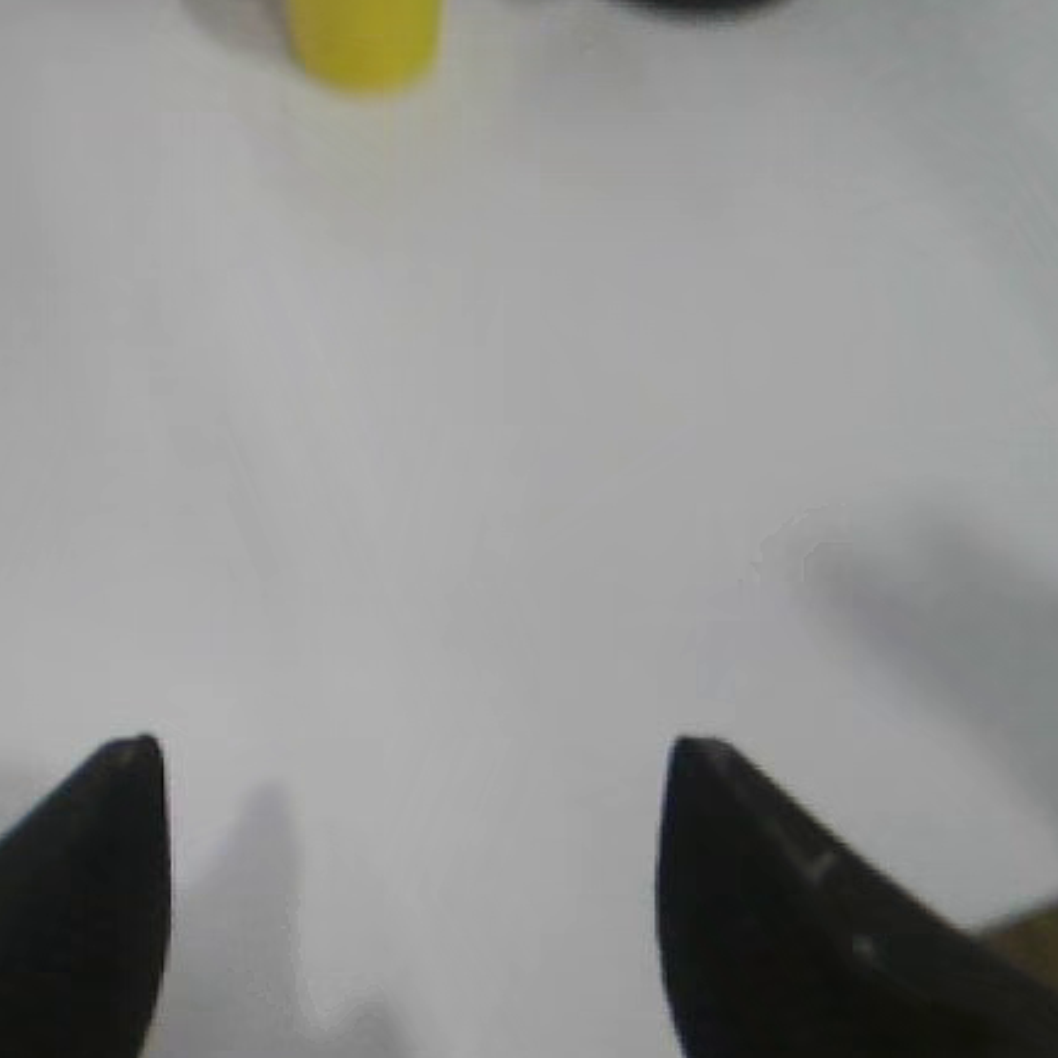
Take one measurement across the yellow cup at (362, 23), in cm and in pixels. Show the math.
Physical size: about 4.6 cm
Endpoints: (289, 23), (438, 23)
Size in pixels = 438 - 289 = 149 px
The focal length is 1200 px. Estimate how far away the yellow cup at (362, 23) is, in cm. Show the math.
Distance from the camera = focal length * physical size / size in pixels = 1200 * 4.6 / 149 = 37.0 cm
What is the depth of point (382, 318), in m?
0.34
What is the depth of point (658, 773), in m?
0.28
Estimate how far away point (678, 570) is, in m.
0.30
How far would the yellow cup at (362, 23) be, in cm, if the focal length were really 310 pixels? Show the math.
Distance from the camera = focal length * physical size / size in pixels = 310 * 4.6 / 149 = 9.6 cm
